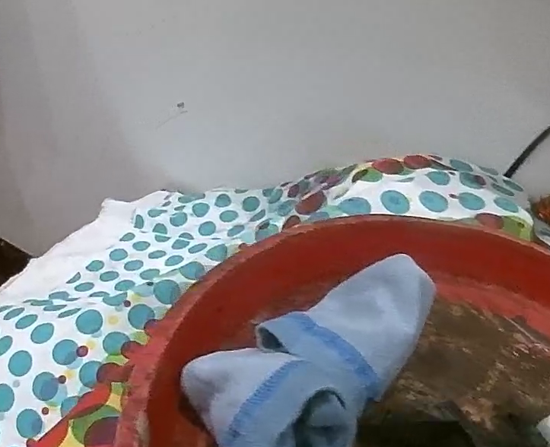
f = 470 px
The vector from the rolled light-blue towel seen at (306, 376) to the polka-dot sheet seen at (33, 346) has a length of 30.5cm.
Between the rolled light-blue towel seen at (306, 376) and the polka-dot sheet seen at (33, 346), the one that lies farther from the camera is the polka-dot sheet.
Seen from the camera, of the point at (103, 107) and the point at (532, 343) the further one is the point at (103, 107).
Seen from the camera, the point at (386, 217) lies at a depth of 29.7cm.
The distance from the camera to the point at (395, 72) is 47.8cm.
